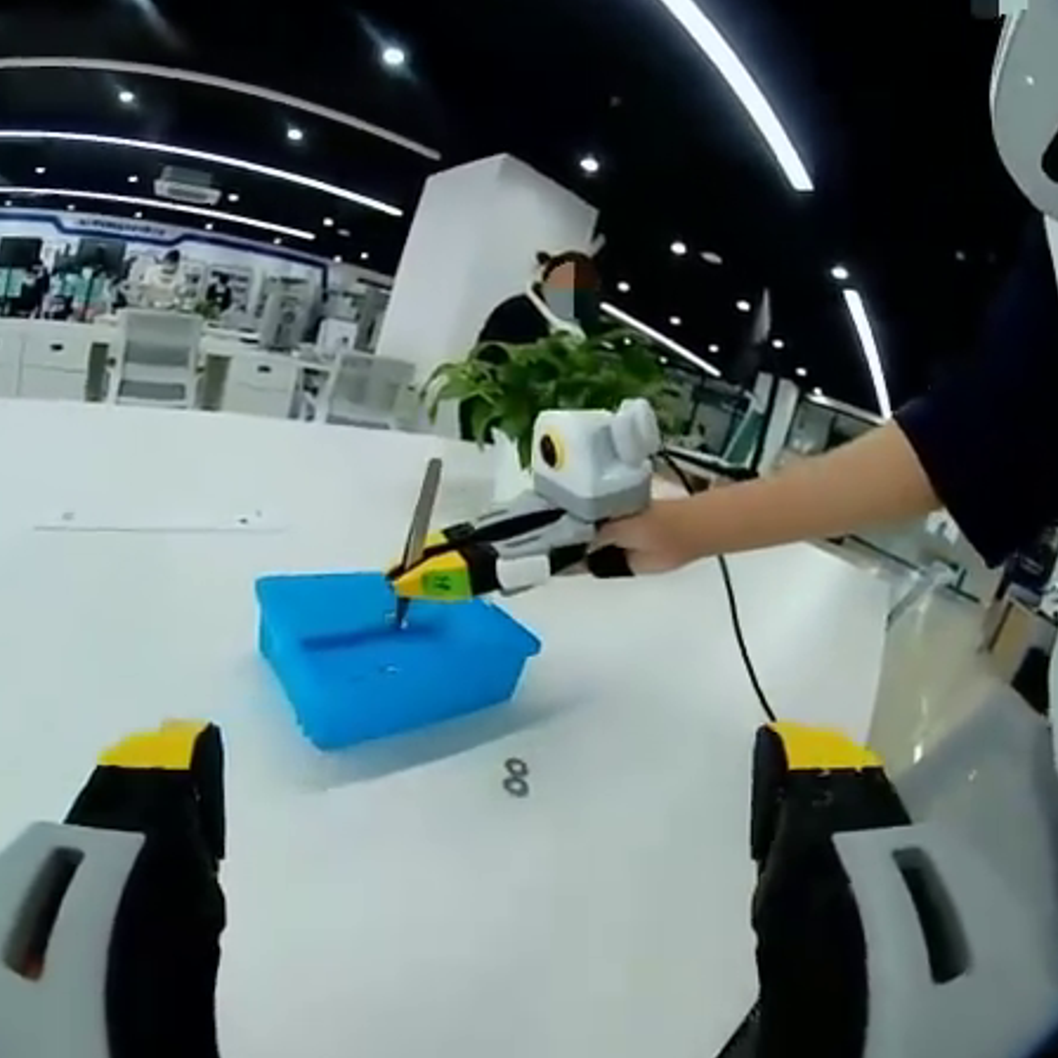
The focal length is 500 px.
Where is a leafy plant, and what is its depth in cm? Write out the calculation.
Location: (508, 386)
Opposite edges: (470, 417), (653, 353)
Apparent size = sqrt((653 - 470)^2 + (417 - 353)^2) = 194 px
True size ≈ 31.0 cm
Depth = focal length * true size / apparent size = 500 * 31.0 / 194 = 79.9 cm
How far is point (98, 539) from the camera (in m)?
0.356
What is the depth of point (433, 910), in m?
0.167
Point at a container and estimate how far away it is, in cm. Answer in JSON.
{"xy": [324, 634], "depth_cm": 35.0}
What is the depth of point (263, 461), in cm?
72.1
